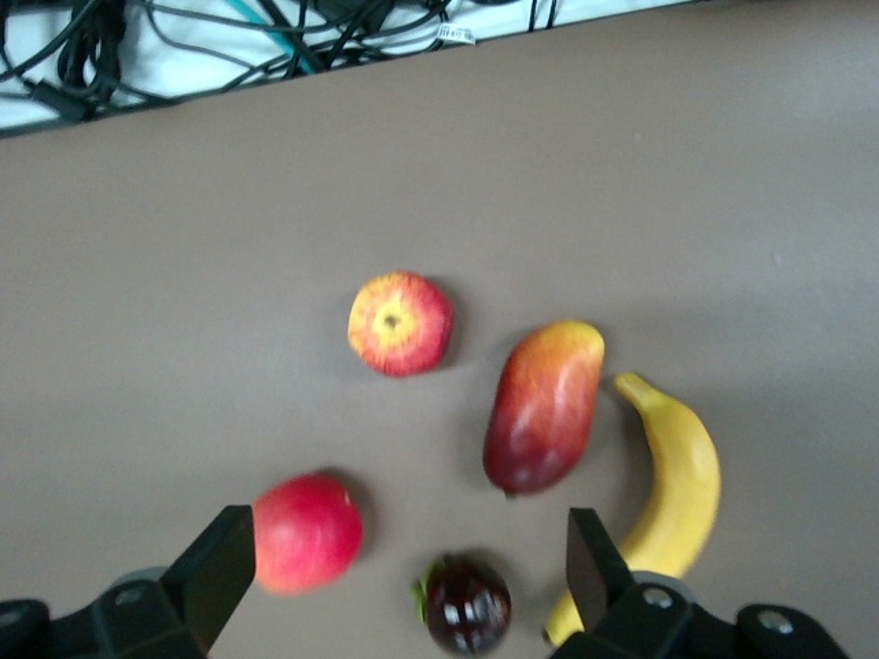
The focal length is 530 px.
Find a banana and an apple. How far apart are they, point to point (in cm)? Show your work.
Banana: at (666, 538), depth: about 33.6 cm
Apple: at (401, 319), depth: about 33.3 cm
Gap in the image plane: about 21.8 cm
Depth gap = 33.6 - 33.3 = 0.3 cm
Distance = sqrt(gap in the image plane^2 + depth gap^2) = sqrt(21.8^2 + 0.3^2) = 21.8 cm
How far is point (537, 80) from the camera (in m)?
0.390
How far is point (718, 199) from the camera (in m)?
0.373
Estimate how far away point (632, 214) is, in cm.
38.0
